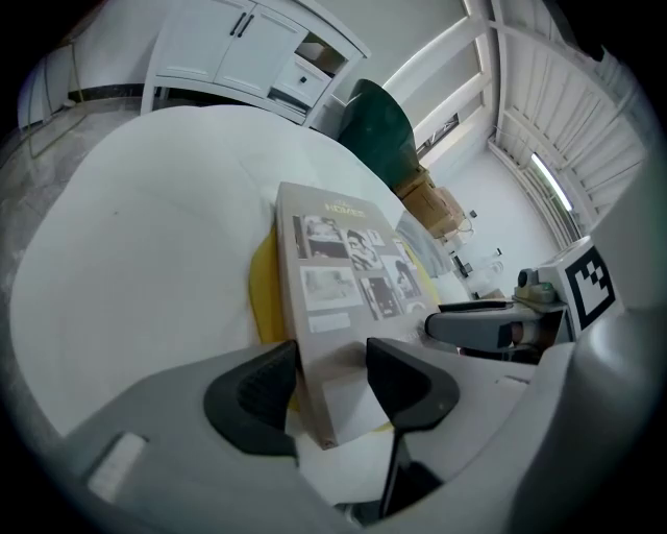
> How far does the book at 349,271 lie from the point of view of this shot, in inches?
I'd say 5.6 inches.
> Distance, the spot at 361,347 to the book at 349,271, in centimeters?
Estimated: 6.6 centimeters.
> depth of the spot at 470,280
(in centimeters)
The spot at 470,280 sits about 320.8 centimeters away.
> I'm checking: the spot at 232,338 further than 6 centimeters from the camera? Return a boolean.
true
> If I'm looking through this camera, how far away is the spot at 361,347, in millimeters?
Maybe 105 millimeters.
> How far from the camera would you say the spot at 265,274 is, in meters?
It's 0.139 meters away.
